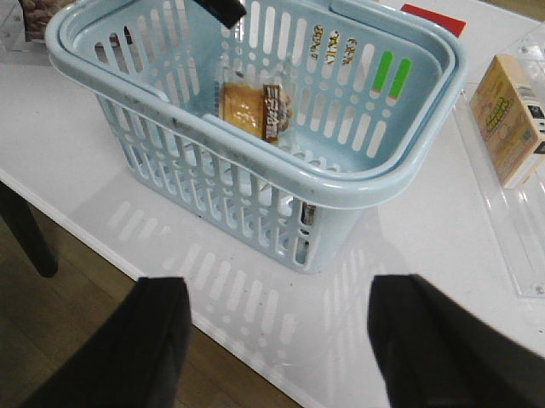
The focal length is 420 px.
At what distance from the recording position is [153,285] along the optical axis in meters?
0.102

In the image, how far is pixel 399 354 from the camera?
0.086m

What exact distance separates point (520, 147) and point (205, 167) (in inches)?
13.96

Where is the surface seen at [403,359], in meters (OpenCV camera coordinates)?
(0.026, 0.033, 0.084)

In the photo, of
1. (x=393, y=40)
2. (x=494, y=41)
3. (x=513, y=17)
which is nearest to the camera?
(x=393, y=40)

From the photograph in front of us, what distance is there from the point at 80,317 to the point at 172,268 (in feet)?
2.837

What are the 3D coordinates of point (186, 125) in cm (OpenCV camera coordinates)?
(-5.7, -4.7, 28.6)

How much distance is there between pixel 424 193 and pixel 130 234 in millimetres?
338

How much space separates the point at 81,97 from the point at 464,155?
0.510m

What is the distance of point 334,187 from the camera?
25.6cm

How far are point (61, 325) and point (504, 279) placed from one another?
3.541ft

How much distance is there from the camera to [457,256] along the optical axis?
450 millimetres

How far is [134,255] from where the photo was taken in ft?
1.398

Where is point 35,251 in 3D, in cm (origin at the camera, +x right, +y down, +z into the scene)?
(-60.3, 14.7, 108.7)

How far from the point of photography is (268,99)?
1.505ft

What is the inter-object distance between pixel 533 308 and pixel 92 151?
0.509 metres

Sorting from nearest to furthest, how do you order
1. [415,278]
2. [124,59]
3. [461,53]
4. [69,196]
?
[415,278] → [461,53] → [124,59] → [69,196]

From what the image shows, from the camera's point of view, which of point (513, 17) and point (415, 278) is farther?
point (513, 17)

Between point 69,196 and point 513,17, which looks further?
point 513,17

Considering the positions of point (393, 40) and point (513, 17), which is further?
point (513, 17)

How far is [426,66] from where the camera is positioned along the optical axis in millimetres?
382

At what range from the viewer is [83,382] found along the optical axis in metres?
0.073

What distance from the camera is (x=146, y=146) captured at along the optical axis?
39.9cm
